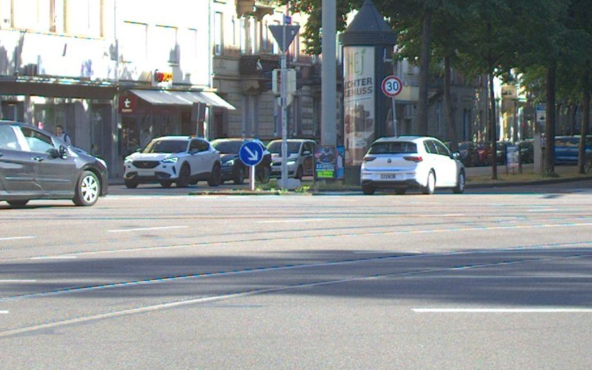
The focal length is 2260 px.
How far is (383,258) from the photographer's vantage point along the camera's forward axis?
23.0 meters

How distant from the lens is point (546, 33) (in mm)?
77795

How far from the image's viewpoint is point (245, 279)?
19.8m

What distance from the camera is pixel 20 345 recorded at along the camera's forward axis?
14243mm

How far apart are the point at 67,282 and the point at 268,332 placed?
4.69 m

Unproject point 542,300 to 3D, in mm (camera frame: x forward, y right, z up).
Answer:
(17899, 1953, -913)

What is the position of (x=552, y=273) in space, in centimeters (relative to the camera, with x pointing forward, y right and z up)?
(2073, 235, -81)

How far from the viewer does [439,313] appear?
55.2ft

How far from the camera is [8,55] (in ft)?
251

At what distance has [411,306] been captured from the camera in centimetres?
1748

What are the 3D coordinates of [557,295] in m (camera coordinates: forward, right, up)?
(18.49, 2.14, -0.90)

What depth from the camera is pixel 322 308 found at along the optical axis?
56.3ft

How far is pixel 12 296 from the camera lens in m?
18.0
